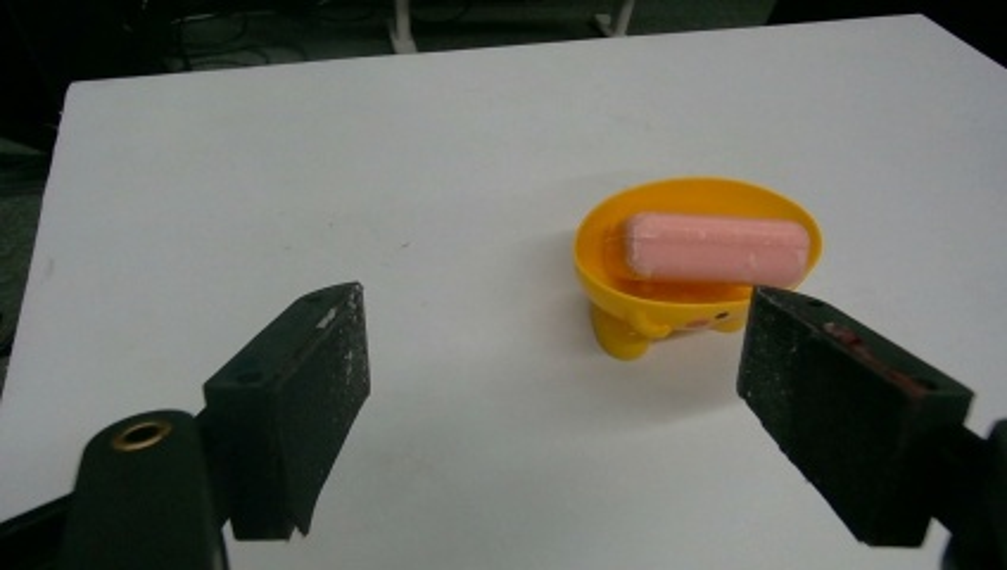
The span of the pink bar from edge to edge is 2.6 centimetres.
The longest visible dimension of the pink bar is 7.7 centimetres.
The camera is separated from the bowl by 21.1 centimetres.
